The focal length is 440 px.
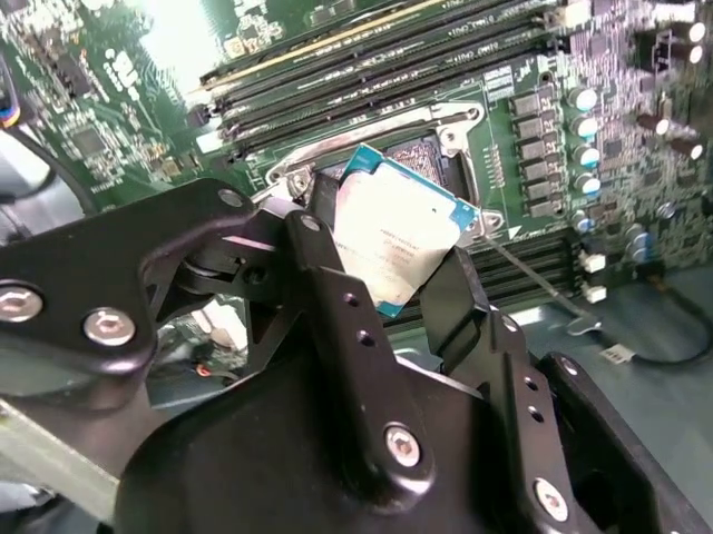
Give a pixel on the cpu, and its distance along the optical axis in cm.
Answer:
(396, 236), 15.1 cm

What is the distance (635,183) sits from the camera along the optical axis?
210 millimetres

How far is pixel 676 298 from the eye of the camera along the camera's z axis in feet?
0.733

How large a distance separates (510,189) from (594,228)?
52 millimetres

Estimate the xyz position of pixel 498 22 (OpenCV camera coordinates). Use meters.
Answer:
(0.056, -0.094, 0.171)

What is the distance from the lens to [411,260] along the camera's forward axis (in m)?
0.157

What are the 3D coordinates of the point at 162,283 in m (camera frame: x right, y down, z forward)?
(-0.039, 0.004, 0.090)

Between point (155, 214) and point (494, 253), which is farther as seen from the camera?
point (494, 253)

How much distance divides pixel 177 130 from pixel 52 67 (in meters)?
0.054

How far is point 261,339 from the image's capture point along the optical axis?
0.107 m

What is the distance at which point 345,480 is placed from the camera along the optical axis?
0.063 metres

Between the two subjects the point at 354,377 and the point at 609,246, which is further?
the point at 609,246

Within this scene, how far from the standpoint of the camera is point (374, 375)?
7.4 cm

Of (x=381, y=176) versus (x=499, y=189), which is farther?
(x=499, y=189)

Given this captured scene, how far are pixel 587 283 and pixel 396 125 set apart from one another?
12.7 cm

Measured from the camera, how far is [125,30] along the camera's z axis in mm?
176

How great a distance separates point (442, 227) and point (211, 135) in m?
0.104

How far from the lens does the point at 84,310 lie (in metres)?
0.064
